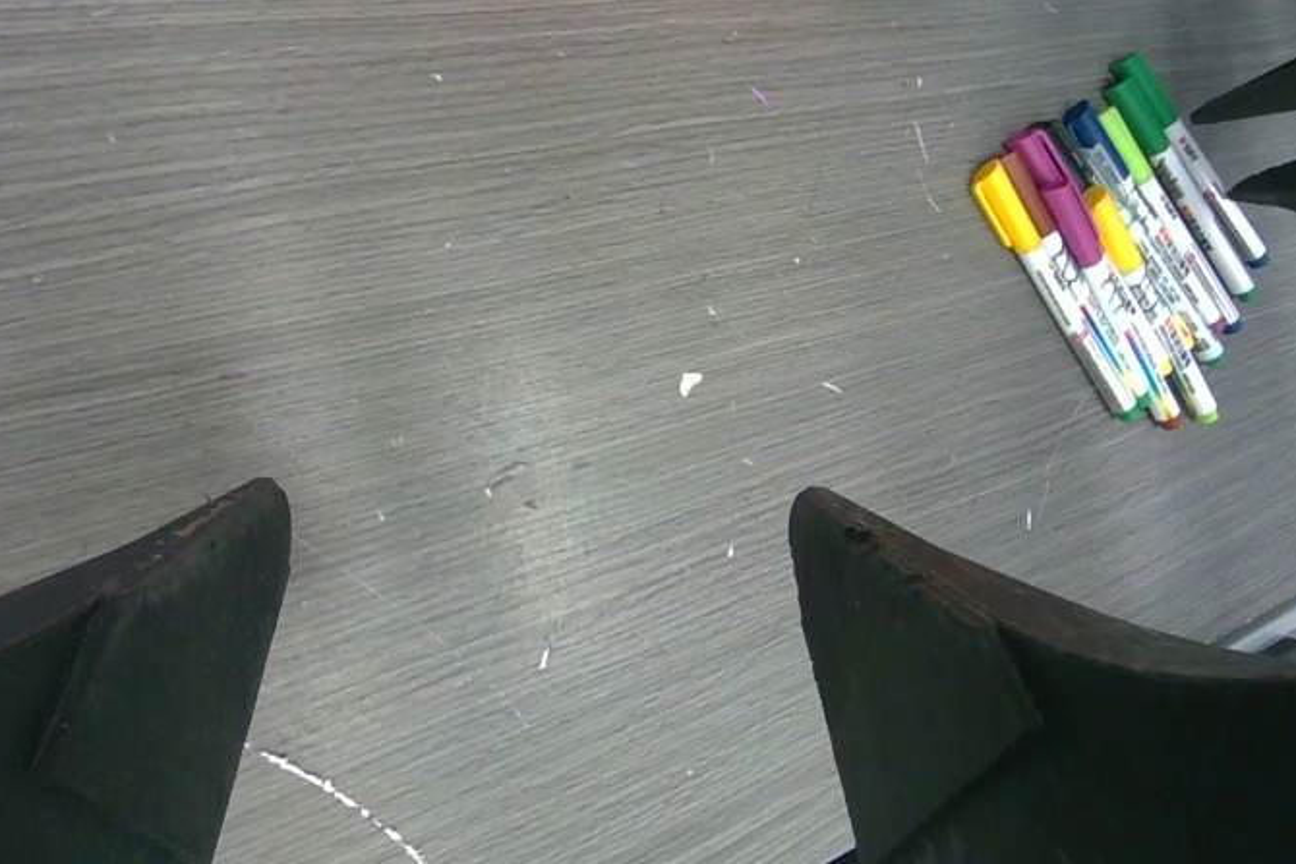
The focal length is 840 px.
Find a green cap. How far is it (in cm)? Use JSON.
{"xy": [1128, 99], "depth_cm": 38.8}
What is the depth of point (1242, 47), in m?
0.440
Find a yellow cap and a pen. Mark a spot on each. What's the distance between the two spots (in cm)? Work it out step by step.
Yellow cap: at (1113, 227), depth: about 36.8 cm
Pen: at (1004, 211), depth: about 35.3 cm
Gap across the image: about 5.7 cm
Depth gap = 36.8 - 35.3 = 1.5 cm
Total distance = sqrt(gap across the image^2 + depth gap^2) = sqrt(5.7^2 + 1.5^2) = 5.9 cm
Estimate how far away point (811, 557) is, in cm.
13.5
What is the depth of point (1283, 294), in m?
0.450
